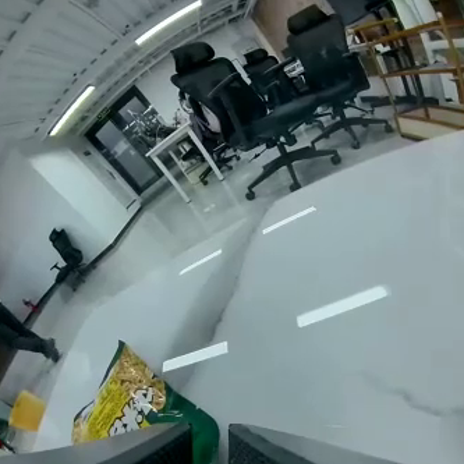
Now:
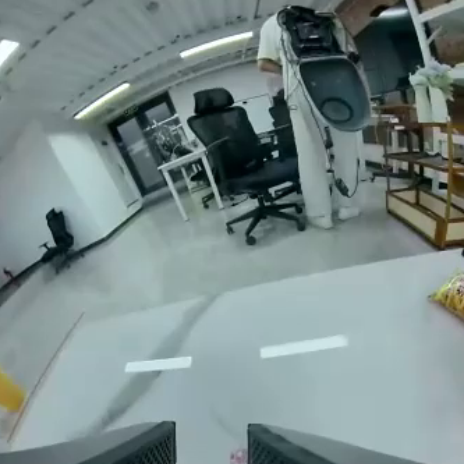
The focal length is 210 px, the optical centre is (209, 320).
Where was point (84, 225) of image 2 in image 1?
[88, 237]
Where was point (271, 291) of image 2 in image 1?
[349, 179]
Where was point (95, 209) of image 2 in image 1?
[95, 219]
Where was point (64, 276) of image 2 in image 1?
[82, 292]
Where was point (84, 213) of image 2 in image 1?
[85, 226]
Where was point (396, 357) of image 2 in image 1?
out of view
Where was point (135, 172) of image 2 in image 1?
[125, 173]
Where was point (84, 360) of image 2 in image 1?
[91, 354]
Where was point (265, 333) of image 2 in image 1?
[383, 220]
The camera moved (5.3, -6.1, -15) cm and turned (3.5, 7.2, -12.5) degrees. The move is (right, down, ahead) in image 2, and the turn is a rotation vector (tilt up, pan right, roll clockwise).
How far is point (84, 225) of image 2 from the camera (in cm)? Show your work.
Match in image 1: (88, 237)
Lens distortion: too large to triangulate
Depth: about 358.4 cm
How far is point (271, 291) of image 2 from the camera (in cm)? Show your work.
Match in image 1: (349, 179)
Lens distortion: too large to triangulate
Depth: about 36.2 cm
